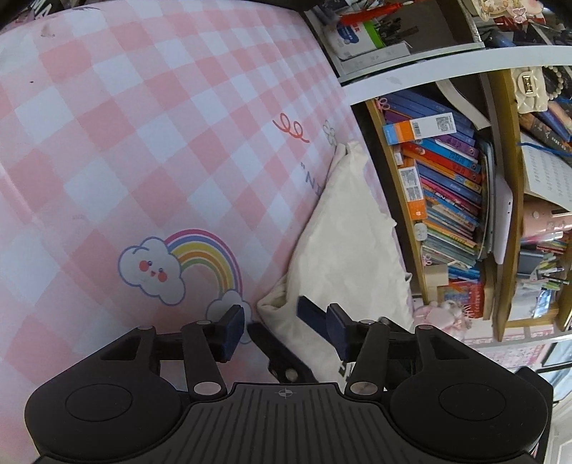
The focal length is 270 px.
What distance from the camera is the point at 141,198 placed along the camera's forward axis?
12.4 centimetres

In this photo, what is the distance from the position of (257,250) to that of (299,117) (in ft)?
0.557

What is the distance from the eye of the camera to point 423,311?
0.695m

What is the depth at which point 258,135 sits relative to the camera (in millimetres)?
213

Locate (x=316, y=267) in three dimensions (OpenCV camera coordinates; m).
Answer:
(0.028, 0.022, 0.255)

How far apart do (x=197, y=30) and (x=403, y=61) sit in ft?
1.310

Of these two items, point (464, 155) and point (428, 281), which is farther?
point (428, 281)

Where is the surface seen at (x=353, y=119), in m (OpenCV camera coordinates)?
(0.120, -0.228, 0.438)

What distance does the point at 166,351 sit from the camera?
3.40 inches

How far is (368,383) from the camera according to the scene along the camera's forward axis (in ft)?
0.202

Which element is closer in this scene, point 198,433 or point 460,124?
point 198,433

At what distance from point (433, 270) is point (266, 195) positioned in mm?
661

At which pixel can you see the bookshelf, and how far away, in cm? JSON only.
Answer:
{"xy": [447, 200], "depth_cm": 56.3}

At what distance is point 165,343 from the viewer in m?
0.087

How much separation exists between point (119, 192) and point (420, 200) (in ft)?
1.920

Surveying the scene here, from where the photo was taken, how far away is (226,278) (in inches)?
6.62

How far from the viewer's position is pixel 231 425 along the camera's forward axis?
0.047m

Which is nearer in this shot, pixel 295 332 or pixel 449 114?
pixel 295 332
